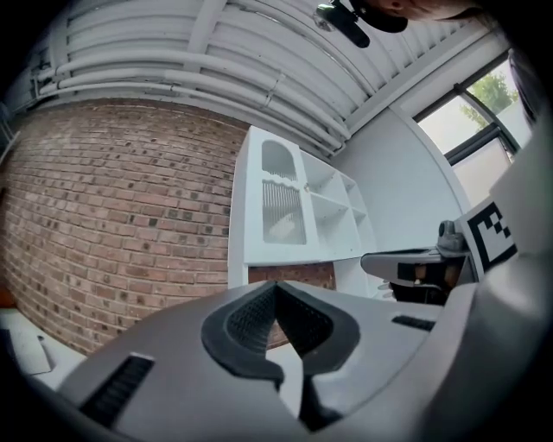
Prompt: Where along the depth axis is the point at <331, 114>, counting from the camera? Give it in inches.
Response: 52.2 inches

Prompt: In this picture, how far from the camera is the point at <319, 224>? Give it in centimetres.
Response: 93.4 centimetres

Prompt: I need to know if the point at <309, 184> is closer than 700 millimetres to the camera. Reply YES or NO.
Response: NO

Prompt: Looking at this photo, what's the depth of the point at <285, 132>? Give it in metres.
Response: 1.262 metres

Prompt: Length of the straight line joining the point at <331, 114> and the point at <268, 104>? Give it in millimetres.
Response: 956 millimetres

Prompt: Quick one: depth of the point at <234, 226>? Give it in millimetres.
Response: 500 millimetres

